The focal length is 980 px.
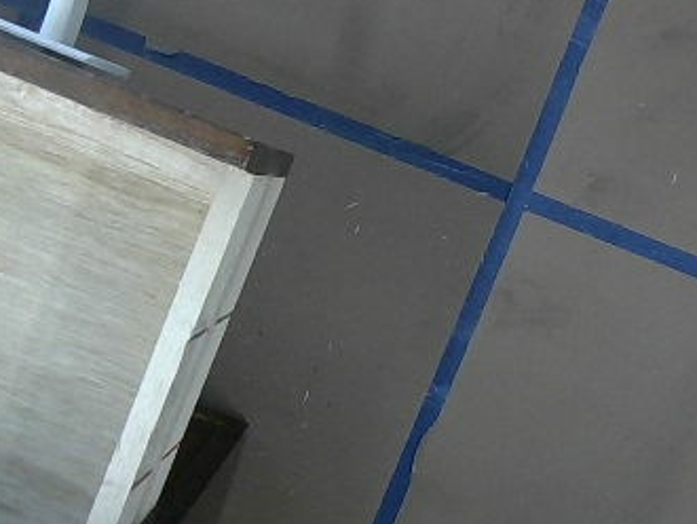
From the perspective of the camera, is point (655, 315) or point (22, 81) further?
point (655, 315)

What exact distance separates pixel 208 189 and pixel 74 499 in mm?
130

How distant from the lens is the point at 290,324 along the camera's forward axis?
0.491 metres

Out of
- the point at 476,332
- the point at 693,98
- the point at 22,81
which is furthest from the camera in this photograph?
the point at 476,332

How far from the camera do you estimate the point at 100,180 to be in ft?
1.198

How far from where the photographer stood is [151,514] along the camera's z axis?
14.90 inches

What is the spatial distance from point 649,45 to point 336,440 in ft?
0.810

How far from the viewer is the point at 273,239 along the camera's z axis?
48.6cm

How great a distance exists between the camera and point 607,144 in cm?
45.7

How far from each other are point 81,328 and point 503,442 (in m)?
0.218

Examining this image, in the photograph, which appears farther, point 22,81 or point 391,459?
point 391,459

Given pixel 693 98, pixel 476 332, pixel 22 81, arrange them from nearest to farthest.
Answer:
pixel 22 81 → pixel 693 98 → pixel 476 332

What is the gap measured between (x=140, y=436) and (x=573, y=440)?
24.0 centimetres

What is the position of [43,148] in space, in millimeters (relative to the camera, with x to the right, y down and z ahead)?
(-108, -40, 367)

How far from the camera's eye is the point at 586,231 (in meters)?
0.465

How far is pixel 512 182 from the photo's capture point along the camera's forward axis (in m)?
0.466

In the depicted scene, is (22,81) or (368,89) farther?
(368,89)

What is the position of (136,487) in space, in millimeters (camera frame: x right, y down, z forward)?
(-69, 74, 332)

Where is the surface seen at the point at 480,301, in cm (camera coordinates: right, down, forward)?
(6.5, 1.9, 47.7)

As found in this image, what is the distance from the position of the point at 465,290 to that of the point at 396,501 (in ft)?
0.377

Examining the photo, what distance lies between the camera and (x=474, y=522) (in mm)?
494

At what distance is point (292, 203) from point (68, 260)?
0.448ft

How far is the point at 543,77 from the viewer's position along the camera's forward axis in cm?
45.7
